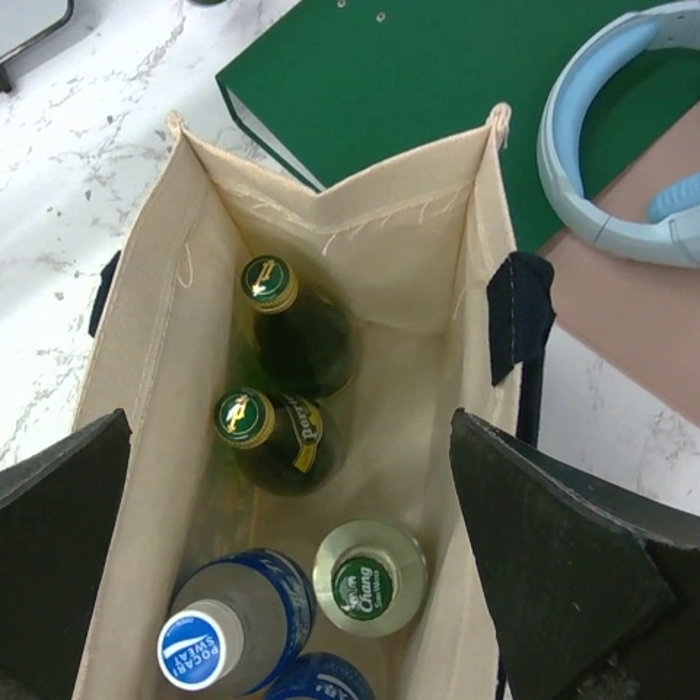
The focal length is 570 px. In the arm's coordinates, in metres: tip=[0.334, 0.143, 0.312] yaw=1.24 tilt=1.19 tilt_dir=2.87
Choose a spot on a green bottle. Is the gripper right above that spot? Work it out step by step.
Green bottle: at (283, 436)
Where the gripper would land: (352, 501)
Offset right in the picture ≈ -0.027 m
Offset up in the picture ≈ 0.027 m
Picture right, in the arm's axes = (cos(yaw), sin(yaw)) = (cos(1.24), sin(1.24)) = (0.325, 0.946)
Picture up, in the arm's axes = (-sin(yaw), cos(yaw)) = (-0.946, 0.325)
Move = offset right × picture right + offset up × picture up = -0.027 × (0.325, 0.946) + 0.027 × (-0.946, 0.325) = (-0.034, -0.017) m
New position = tip + move = (0.334, 0.143) + (-0.034, -0.017) = (0.300, 0.126) m
Distance to move = √((-0.034)² + (-0.017)²) = 0.038 m
Lined up (within 0.02 m)? 0.038 ≥ 0.02, so no
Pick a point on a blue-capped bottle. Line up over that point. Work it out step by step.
Blue-capped bottle: at (241, 623)
Where the gripper would land: (352, 501)
Offset right in the picture ≈ -0.041 m
Offset up in the picture ≈ -0.062 m
Picture right, in the arm's axes = (cos(yaw), sin(yaw)) = (cos(1.24), sin(1.24)) = (0.325, 0.946)
Picture up, in the arm's axes = (-sin(yaw), cos(yaw)) = (-0.946, 0.325)
Move = offset right × picture right + offset up × picture up = -0.041 × (0.325, 0.946) + (-0.062) × (-0.946, 0.325) = (0.045, -0.059) m
New position = tip + move = (0.334, 0.143) + (0.045, -0.059) = (0.379, 0.084) m
Distance to move = √(0.045² + (-0.059)²) = 0.074 m
Lined up to begin with (within 0.02 m)? 0.074 ≥ 0.02, so no
